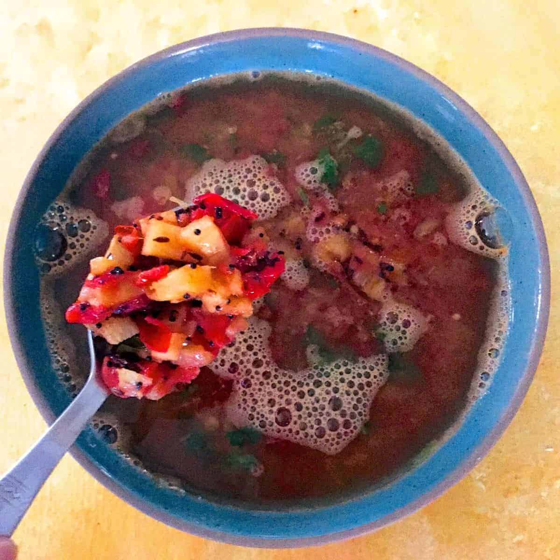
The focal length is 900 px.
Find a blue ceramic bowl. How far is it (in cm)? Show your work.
Pixel: (360, 75)
Opposite edges: (106, 83), (470, 467)
Size in pixels = √((470 - 106)² + (467 - 83)²) = 529 px
True size ≈ 15.2 cm
Distance = focal length · true size / size in pixels = 900 · 15.2 / 529 = 25.9 cm
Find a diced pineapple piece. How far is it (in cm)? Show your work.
Pixel: (181, 283)
Opposite edges: (147, 294), (212, 275)
Size in pixels = √((212 - 147)² + (294 - 275)²) = 68 px
True size ≈ 1.7 cm
Distance = focal length · true size / size in pixels = 900 · 1.7 / 68 = 22.5 cm
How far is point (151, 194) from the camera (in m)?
0.282
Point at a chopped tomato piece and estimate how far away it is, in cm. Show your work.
Pixel: (223, 205)
Opposite edges: (195, 198), (257, 216)
Size in pixels = √((257 - 195)² + (216 - 198)²) = 65 px
True size ≈ 1.8 cm
Distance = focal length · true size / size in pixels = 900 · 1.8 / 65 = 24.9 cm
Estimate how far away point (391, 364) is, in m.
0.276
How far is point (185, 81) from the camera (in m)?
0.275
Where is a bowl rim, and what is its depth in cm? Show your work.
Pixel: (411, 70)
Opposite edges: (7, 247), (544, 321)
Size in pixels = √((544 - 7)² + (321 - 247)²) = 542 px
True size ≈ 15.1 cm
Distance = focal length · true size / size in pixels = 900 · 15.1 / 542 = 25.1 cm
